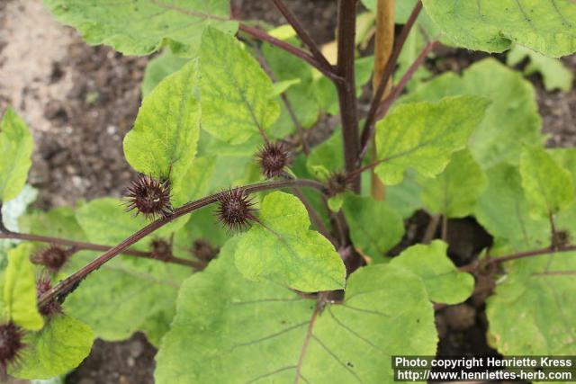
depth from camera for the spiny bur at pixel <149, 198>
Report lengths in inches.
17 inches.
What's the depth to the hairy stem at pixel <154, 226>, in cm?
44 centimeters.
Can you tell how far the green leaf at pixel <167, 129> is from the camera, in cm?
46 centimeters.
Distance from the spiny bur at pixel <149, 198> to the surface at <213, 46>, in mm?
112 millimeters.
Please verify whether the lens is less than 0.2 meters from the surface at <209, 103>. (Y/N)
N.
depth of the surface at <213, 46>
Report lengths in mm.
509 millimeters.
